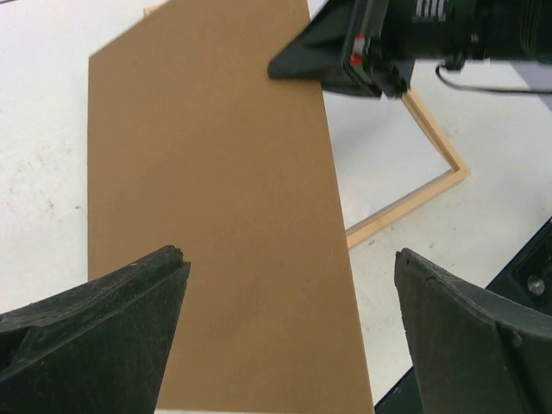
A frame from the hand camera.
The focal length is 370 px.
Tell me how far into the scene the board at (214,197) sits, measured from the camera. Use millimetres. ~320mm.
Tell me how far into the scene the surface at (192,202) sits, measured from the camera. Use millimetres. ~334mm.
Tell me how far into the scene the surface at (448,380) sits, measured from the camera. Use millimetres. ~91mm.
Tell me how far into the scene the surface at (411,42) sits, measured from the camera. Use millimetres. ~236mm.
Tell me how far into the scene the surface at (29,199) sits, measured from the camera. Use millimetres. ~443mm.
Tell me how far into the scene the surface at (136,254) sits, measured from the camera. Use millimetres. ~367mm.
